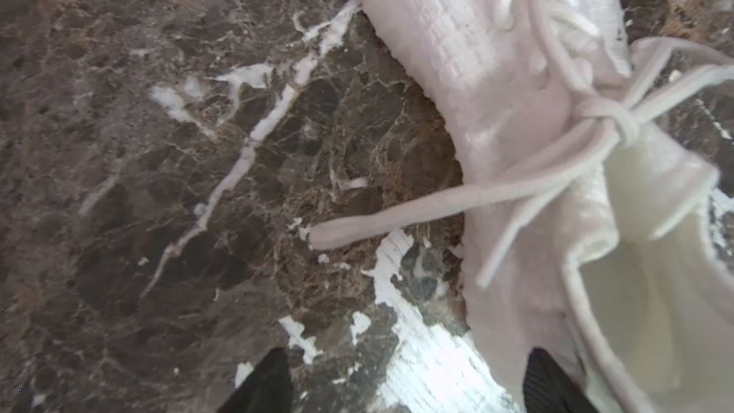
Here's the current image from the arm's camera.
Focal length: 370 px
Q: Is the knot within a radius of 0.15 m around the gripper fingertips? Return a boolean.
A: true
